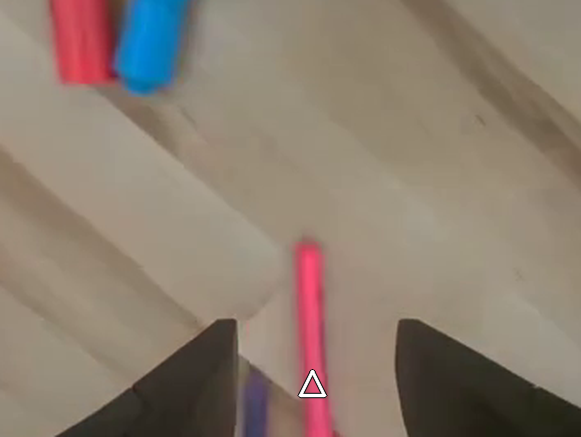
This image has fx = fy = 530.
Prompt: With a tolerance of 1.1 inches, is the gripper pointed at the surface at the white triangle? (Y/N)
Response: N

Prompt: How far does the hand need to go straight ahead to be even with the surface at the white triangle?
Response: approximately 3.4 inches

